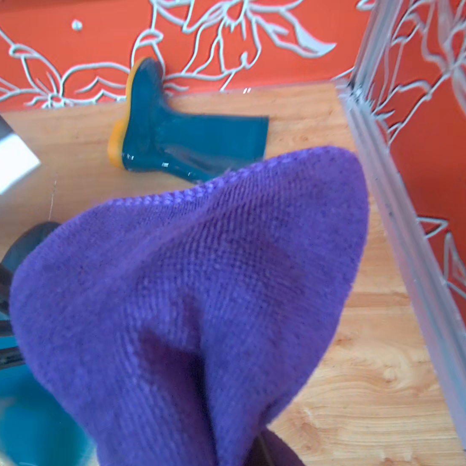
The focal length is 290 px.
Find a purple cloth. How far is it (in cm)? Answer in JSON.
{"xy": [189, 272], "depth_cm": 7.1}
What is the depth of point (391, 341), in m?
0.36
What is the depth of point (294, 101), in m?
0.59
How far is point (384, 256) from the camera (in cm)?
41.0
